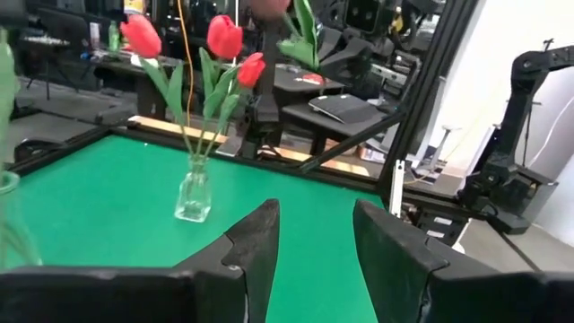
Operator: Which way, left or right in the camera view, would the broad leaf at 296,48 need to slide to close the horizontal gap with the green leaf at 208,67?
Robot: left
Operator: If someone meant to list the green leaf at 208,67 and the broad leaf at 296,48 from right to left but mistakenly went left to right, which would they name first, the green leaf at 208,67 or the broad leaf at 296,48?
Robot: the green leaf
